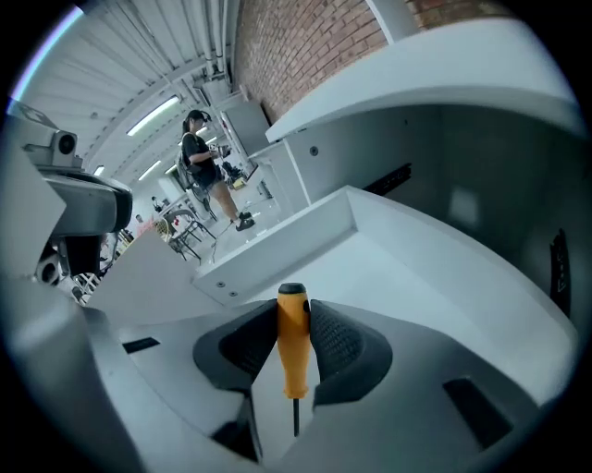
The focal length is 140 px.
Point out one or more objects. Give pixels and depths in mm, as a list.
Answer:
- screwdriver [291, 346]: 96 mm

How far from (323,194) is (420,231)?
0.506 feet

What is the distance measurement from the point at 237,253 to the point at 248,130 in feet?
7.08

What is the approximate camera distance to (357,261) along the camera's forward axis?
0.646 feet

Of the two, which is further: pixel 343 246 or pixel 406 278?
pixel 343 246

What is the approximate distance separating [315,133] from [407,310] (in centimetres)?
26.2

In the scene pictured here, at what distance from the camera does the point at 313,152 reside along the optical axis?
190 mm

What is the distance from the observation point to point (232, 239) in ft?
5.99

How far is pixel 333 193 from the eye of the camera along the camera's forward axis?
21.5 cm

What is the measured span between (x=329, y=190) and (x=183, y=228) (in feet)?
6.79

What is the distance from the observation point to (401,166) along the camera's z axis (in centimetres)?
26.4

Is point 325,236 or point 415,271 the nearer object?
point 415,271

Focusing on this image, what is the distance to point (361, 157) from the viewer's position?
220 millimetres

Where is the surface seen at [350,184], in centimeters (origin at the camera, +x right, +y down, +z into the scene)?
(10.0, -9.2, 23.8)

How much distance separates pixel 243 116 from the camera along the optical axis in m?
1.52

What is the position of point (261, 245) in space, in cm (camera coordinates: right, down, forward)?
(-5.0, 1.6, 19.9)

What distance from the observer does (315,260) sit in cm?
22.8

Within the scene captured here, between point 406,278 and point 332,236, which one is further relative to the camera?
point 332,236
